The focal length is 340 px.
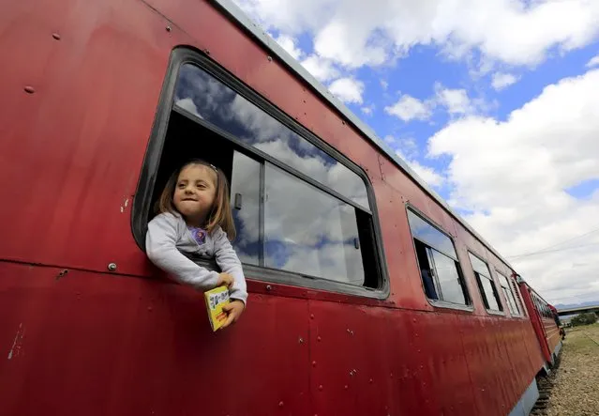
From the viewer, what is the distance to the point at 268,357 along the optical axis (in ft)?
4.40

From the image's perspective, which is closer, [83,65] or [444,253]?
[83,65]

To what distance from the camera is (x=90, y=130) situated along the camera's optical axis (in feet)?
3.35

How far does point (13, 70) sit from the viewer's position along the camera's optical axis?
903 millimetres

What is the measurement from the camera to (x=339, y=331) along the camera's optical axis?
1.74 m

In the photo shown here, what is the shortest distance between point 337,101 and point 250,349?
1.76 meters

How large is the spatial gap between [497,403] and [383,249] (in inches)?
108

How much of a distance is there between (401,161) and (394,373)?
75.8 inches

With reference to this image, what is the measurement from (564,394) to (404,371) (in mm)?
8355

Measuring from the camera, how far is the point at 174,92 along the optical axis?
4.33 feet

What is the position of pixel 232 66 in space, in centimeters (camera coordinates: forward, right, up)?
(160, -31, 66)

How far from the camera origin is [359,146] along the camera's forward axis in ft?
8.50

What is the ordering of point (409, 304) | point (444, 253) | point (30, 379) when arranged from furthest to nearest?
point (444, 253), point (409, 304), point (30, 379)

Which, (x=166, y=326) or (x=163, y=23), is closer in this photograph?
(x=166, y=326)

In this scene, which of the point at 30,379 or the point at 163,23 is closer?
the point at 30,379

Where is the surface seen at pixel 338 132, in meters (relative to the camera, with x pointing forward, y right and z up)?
(2.35, 0.27, 0.51)

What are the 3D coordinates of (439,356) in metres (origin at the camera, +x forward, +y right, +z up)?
(2.63, 1.07, -1.14)

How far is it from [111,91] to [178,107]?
0.86 feet

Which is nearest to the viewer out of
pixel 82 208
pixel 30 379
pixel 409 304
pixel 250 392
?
pixel 30 379

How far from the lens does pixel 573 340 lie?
71.5 ft

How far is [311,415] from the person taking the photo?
1.45m

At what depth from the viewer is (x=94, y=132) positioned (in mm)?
1027

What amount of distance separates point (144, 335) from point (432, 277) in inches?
112
